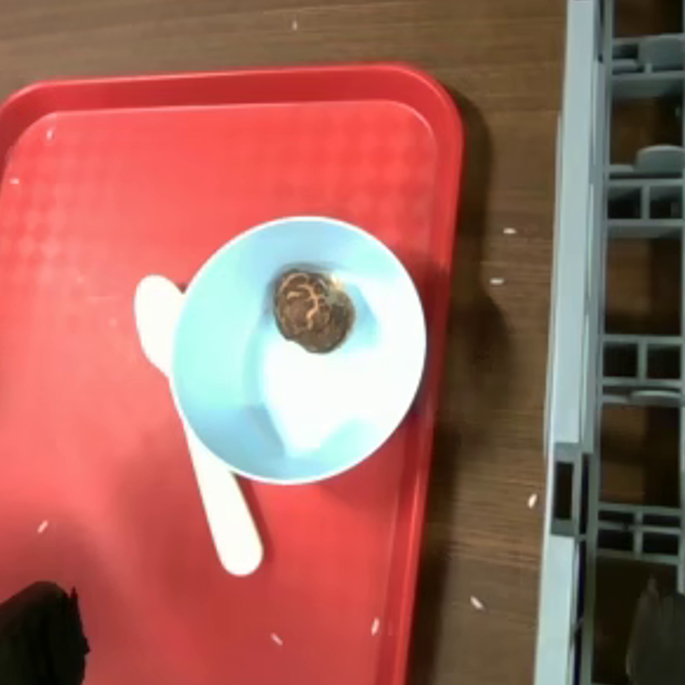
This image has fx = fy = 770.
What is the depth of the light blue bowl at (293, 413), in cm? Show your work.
Physical span ≈ 12.0 cm
Edges: (260, 478), (338, 221)
Apparent span = √((338 - 260)² + (478 - 221)²) = 269 px
Depth = focal length × physical span / apparent span = 770 × 12.0 / 269 = 34.3 cm
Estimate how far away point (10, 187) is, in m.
0.462
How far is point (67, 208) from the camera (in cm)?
44.6
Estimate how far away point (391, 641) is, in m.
0.331
